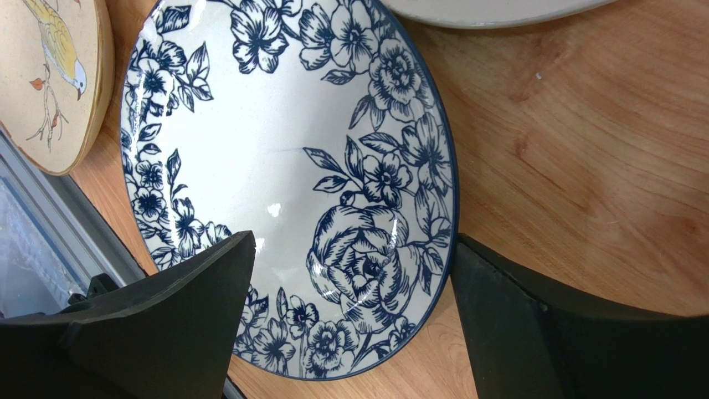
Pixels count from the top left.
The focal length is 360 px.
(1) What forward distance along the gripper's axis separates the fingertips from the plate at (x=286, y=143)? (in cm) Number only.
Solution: 5.8
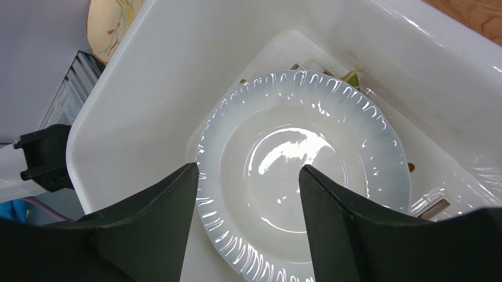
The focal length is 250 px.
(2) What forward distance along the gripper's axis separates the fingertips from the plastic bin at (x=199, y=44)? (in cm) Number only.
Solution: 15.6
